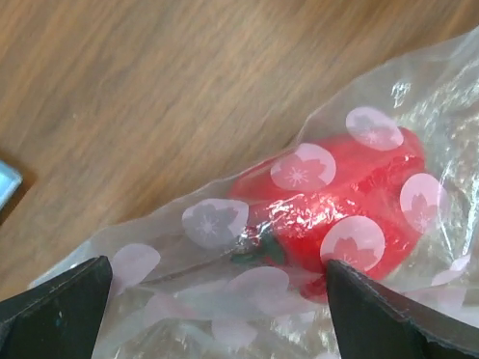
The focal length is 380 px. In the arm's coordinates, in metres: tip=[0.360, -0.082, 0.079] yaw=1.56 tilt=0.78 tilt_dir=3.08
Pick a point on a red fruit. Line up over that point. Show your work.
Red fruit: pixel (324, 198)
Spot straight below the gripper: (216, 267)
Gap right in the picture: about 0.041 m
Gap up in the picture: about 0.027 m
Picture right, in the arm's axes = (cos(yaw), sin(yaw)) = (cos(1.56), sin(1.56)) = (0.011, 1.000)
Picture up, in the arm's axes = (-sin(yaw), cos(yaw)) = (-1.000, 0.011)
Move = gap right * picture right + gap up * picture up = 0.041 * (0.011, 1.000) + 0.027 * (-1.000, 0.011) = (-0.027, 0.041) m
Target = tip + move = (0.360, -0.082) + (-0.027, 0.041) = (0.333, -0.041) m
Distance to move = sqrt((-0.027)^2 + 0.041^2) = 0.049 m
Lined up already (within 0.02 m)? 0.049 >= 0.02, so no
